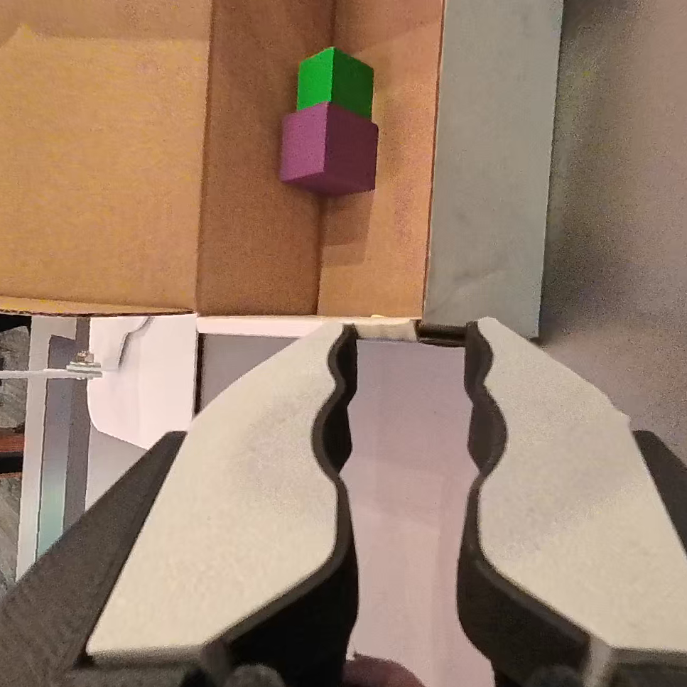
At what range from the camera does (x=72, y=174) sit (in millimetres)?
220

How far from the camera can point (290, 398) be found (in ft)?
0.334

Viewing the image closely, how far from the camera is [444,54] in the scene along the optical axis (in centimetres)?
13.2

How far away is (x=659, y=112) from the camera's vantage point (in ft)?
0.462

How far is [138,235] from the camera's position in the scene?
0.706 ft

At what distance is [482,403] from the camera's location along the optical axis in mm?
98
